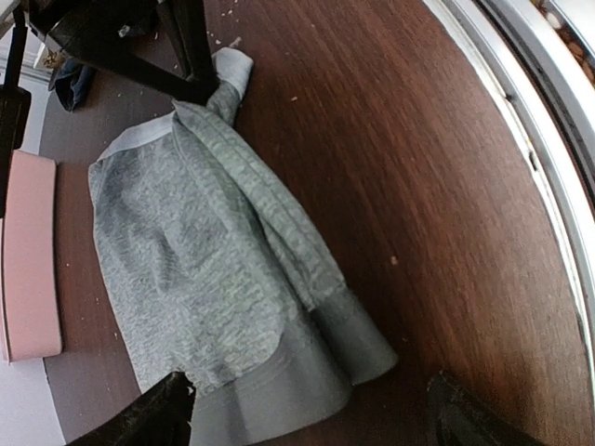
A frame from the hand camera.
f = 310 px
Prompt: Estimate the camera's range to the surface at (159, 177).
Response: 165 millimetres.

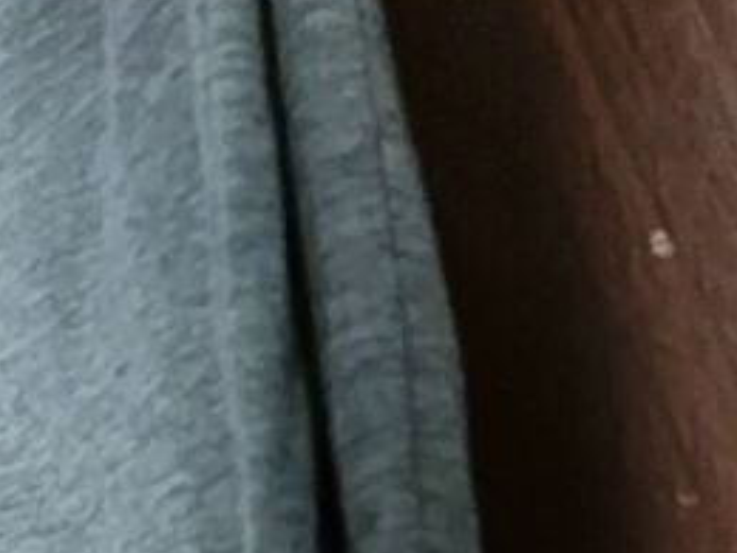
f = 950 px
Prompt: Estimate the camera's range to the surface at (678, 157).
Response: 103 millimetres.

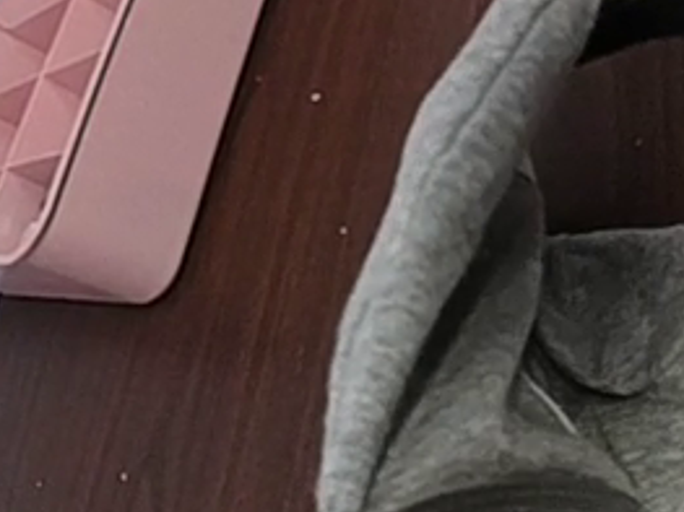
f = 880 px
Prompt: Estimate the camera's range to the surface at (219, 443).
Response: 358 millimetres.

